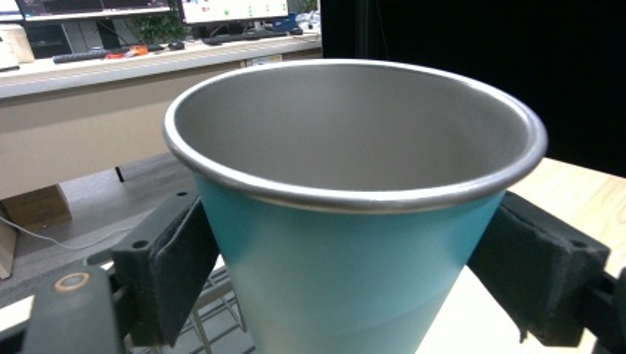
the cup seen at (347, 244) distance from lens = 2.0 inches
the point at (611, 162) distance from lens = 34.8 inches
the point at (133, 250) distance from lens = 2.5 inches
the point at (25, 161) distance from lens = 46.9 inches
the point at (242, 34) distance from lens = 66.9 inches
the point at (479, 31) distance from lens = 42.1 inches
camera-to-point at (384, 300) distance = 2.4 inches
the point at (511, 87) camera depth = 41.3 inches
